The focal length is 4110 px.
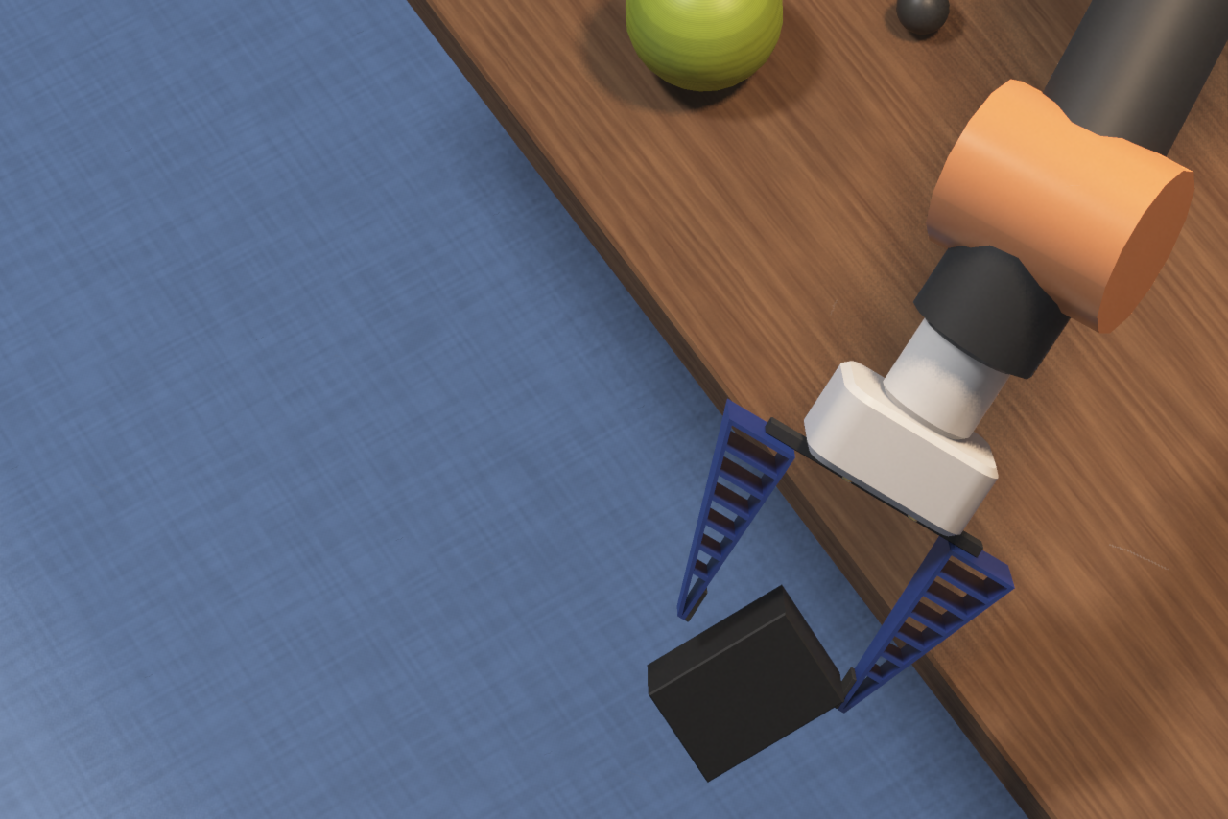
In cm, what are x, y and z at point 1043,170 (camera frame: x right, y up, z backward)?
(18.2, 10.2, -174.5)

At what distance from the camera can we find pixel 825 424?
1.785 meters

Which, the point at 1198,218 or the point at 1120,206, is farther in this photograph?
the point at 1198,218

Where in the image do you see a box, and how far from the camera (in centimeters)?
(744,683), 182.0 centimeters

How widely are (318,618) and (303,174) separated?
358 millimetres

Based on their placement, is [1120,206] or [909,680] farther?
[909,680]

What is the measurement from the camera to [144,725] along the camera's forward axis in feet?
8.745

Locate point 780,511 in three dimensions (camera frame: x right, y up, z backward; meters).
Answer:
(0.111, -0.068, -2.736)

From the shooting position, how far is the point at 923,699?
2658 mm

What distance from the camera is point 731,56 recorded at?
2.067m

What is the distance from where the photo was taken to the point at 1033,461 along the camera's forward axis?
199.2 cm

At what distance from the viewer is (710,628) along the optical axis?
185.2 cm

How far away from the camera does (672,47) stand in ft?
6.777

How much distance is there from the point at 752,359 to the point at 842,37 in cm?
20.3

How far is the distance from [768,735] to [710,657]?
0.147 feet

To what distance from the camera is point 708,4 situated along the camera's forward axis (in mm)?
2057

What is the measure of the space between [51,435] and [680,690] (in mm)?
1053

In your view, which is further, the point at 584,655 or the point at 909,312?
the point at 584,655
